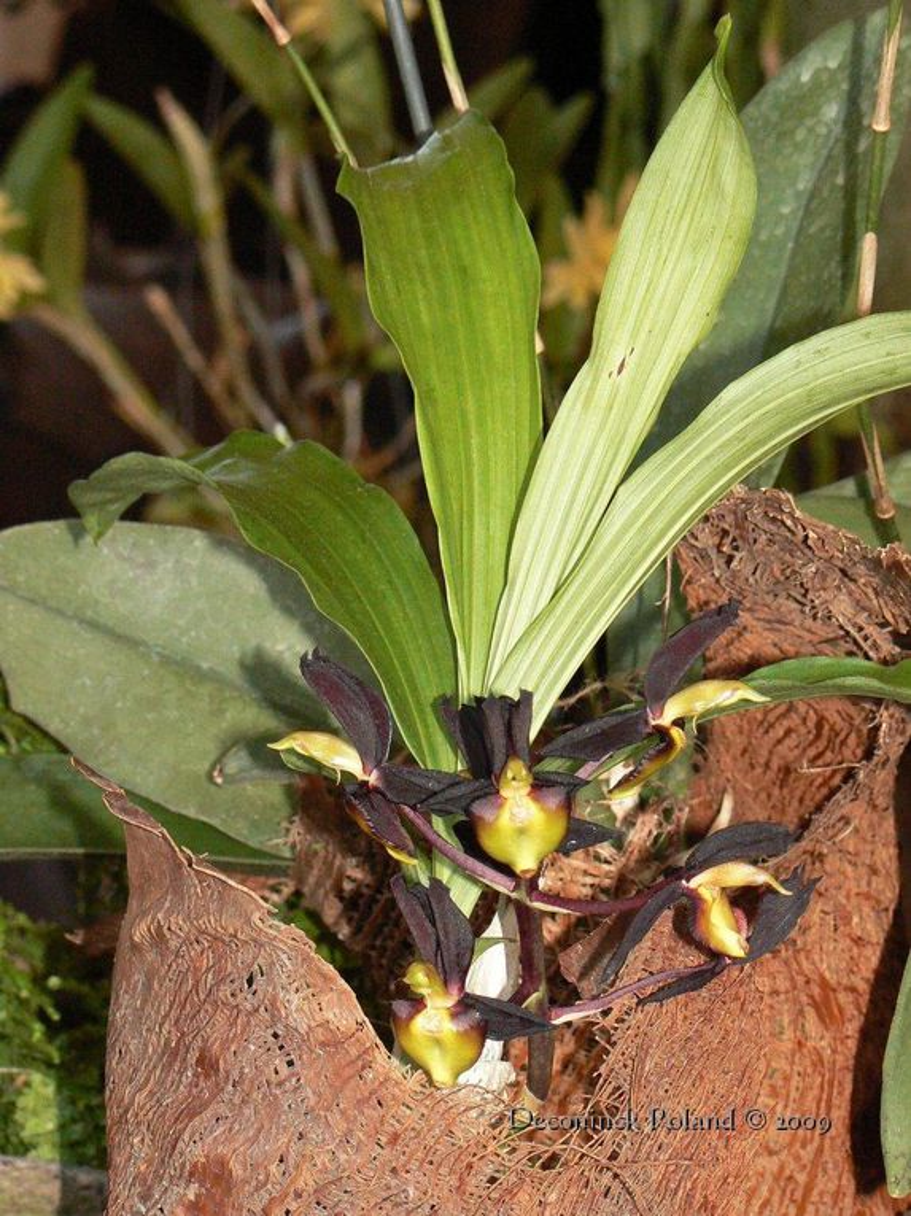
Which is bigger, really: the broad green leaf at <636, 340> or the orchid inflorescence?
The broad green leaf.
What's the real length of the dark purple orchid flower at <716, 906>, longest dimension? Say it as you would aloud.
Three inches.
What is the depth value of the broad green leaf at <636, 340>? Say it as you would aloud.
Twenty-five inches.
